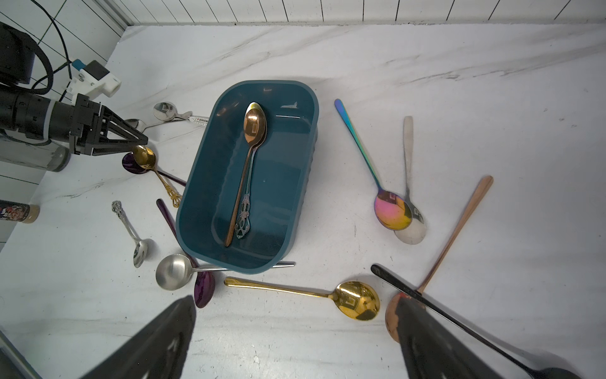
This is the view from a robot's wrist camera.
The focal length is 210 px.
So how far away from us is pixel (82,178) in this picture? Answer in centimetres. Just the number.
46.6
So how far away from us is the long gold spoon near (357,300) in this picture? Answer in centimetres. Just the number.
23.8
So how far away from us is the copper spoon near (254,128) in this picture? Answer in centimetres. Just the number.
34.1
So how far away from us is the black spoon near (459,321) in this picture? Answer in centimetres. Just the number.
22.8
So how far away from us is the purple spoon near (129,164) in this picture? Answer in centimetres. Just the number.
40.4
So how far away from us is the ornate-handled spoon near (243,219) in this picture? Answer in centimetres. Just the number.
32.5
